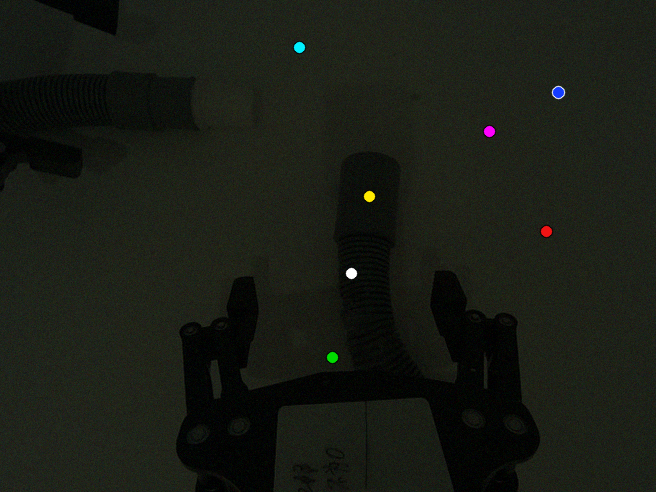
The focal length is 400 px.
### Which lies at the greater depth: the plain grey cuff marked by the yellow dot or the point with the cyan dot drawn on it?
The more distant is the point with the cyan dot drawn on it.

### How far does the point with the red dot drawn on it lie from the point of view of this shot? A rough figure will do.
It's 0.21 m away.

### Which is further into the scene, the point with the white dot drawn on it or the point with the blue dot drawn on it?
The point with the blue dot drawn on it is the more distant one.

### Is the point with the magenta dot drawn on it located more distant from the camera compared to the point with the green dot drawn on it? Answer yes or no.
Yes

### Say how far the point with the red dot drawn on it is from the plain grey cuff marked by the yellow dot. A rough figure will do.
I'd say 0.10 m.

